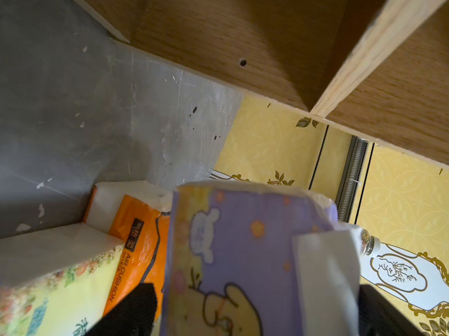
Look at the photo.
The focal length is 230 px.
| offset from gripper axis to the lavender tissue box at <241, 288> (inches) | left: 0.1 / up: 0.7 |
